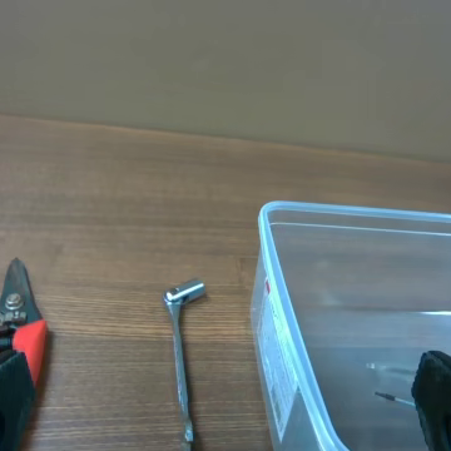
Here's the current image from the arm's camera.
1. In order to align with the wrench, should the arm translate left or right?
Left, no doubt.
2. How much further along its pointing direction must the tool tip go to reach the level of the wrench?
20 cm more.
